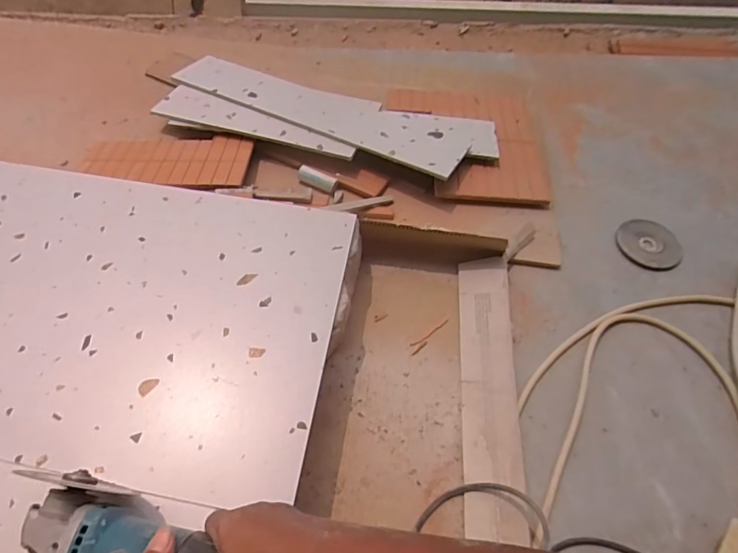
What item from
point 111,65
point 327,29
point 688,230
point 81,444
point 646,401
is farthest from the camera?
point 327,29

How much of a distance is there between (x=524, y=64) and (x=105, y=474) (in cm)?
107.6

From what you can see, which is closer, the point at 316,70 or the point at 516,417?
the point at 516,417

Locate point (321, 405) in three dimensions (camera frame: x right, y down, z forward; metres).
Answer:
(-0.064, 0.169, 0.621)

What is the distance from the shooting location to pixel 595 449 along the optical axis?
615 millimetres

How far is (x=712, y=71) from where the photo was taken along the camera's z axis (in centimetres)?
107.4

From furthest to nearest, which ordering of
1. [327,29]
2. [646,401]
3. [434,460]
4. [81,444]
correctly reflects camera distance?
[327,29] → [646,401] → [434,460] → [81,444]

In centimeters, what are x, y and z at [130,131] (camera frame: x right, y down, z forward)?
(-45.2, -27.4, 86.7)

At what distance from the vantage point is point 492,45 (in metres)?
1.158

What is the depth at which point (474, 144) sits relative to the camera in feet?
2.795

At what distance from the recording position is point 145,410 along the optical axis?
49.5cm

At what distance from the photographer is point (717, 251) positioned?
797mm

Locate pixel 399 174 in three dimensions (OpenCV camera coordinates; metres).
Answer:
(0.051, -0.176, 0.821)

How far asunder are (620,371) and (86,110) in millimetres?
1023

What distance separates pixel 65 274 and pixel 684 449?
2.690 ft

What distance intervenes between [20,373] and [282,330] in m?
0.293

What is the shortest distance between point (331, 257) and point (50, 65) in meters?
0.817

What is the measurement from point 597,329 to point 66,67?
111.3 centimetres

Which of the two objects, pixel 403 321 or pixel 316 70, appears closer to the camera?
pixel 403 321

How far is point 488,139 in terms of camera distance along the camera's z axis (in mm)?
870

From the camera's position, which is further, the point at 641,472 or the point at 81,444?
the point at 641,472

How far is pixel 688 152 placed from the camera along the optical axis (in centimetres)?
89.5

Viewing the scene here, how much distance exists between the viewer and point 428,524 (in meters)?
0.555
